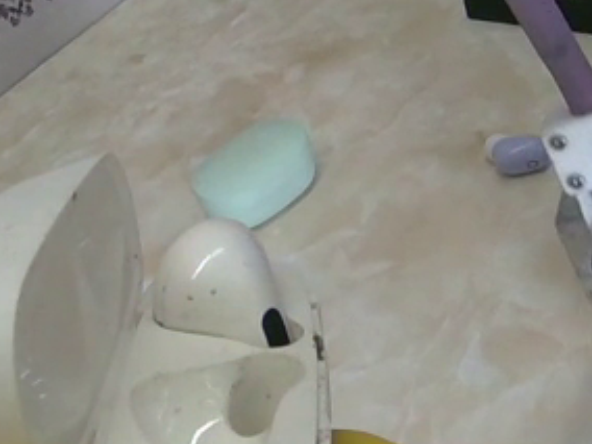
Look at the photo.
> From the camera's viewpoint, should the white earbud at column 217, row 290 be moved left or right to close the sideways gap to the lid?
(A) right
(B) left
(B)
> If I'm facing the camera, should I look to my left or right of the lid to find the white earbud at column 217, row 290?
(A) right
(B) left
(B)
